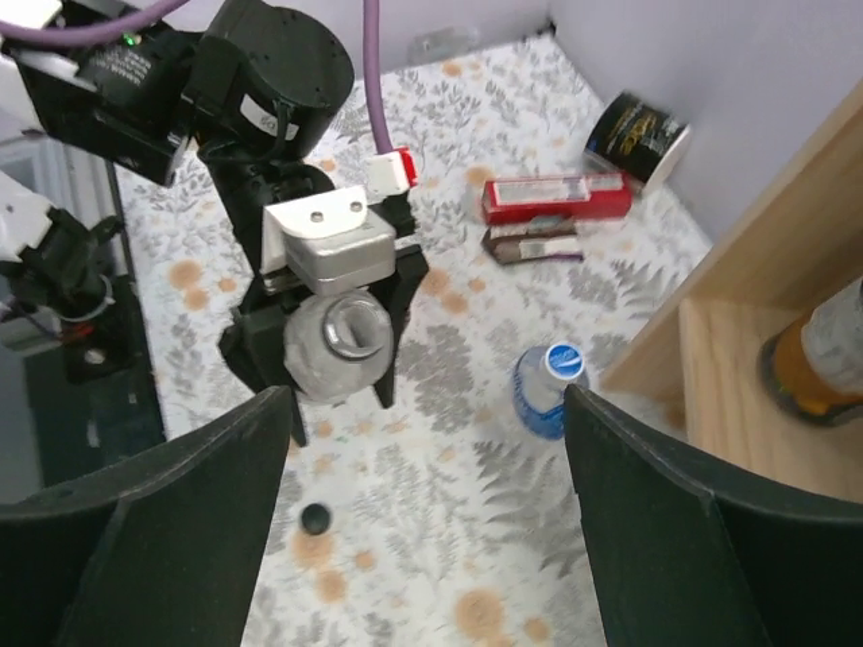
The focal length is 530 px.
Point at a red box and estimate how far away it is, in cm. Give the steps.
Position in the image: (588, 196)
Edge pixels: (481, 202), (631, 194)
Apparent span = √((631 − 481)² + (202 − 194)²) = 150 px
Physical span ≈ 19.3 cm
Distance from the camera = focal length × physical span ÷ apparent span = 530 × 19.3 ÷ 150 = 68.2 cm
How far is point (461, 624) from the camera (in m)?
0.490
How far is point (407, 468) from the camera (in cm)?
55.2
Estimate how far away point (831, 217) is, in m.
0.316
